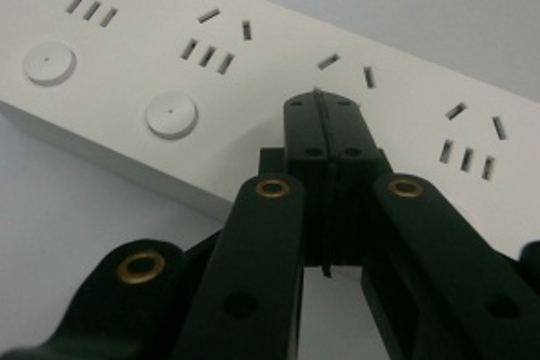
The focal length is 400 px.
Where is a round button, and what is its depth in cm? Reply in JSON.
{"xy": [50, 59], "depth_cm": 12.0}
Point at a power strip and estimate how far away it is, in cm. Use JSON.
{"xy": [140, 64], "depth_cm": 12.3}
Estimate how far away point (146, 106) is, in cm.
11.8
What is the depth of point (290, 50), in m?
0.128
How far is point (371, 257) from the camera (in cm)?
7.7
